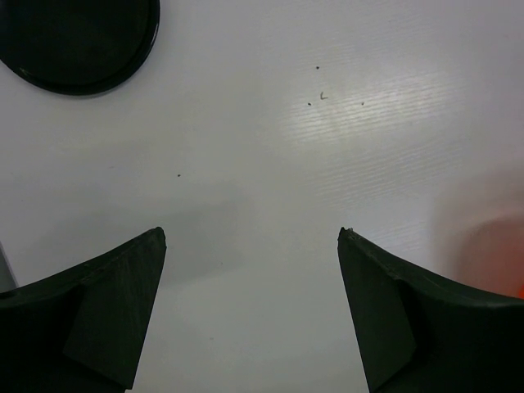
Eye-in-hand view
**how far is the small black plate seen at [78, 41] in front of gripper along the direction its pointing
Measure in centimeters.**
20.1

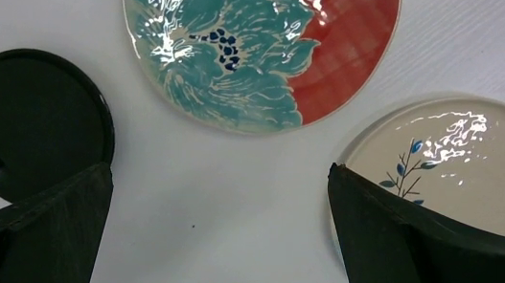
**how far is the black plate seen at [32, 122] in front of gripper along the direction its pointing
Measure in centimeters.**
14.4

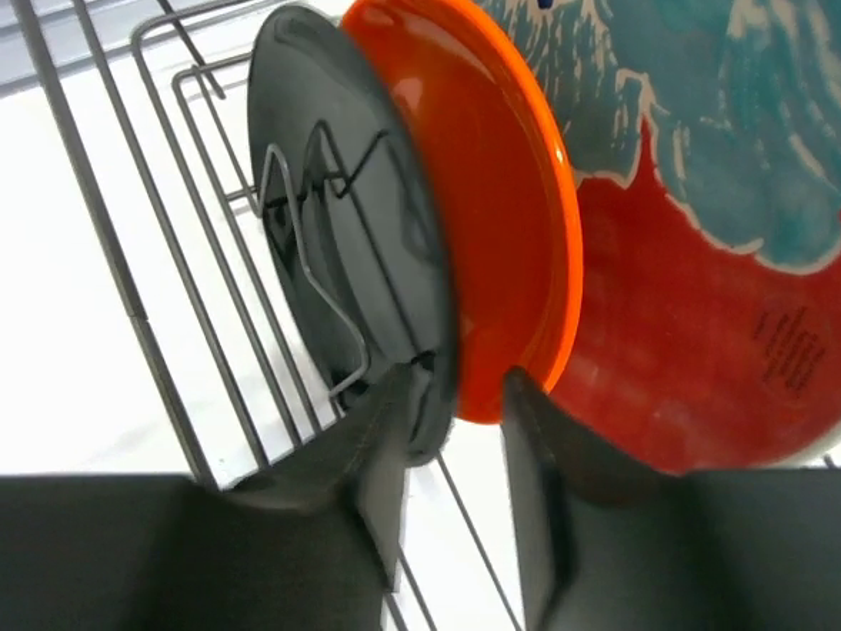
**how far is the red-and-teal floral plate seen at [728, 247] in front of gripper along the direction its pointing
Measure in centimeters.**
1.4

